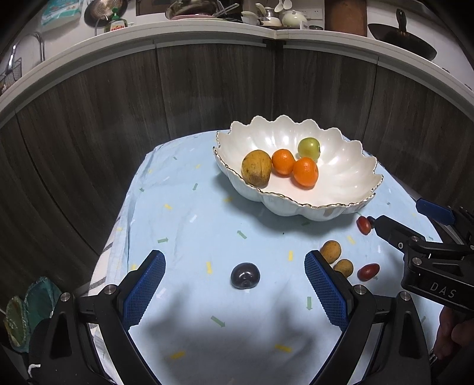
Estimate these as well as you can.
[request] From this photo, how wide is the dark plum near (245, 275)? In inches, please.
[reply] roughly 1.2in
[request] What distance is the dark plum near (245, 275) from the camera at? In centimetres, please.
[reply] roughly 16.7cm
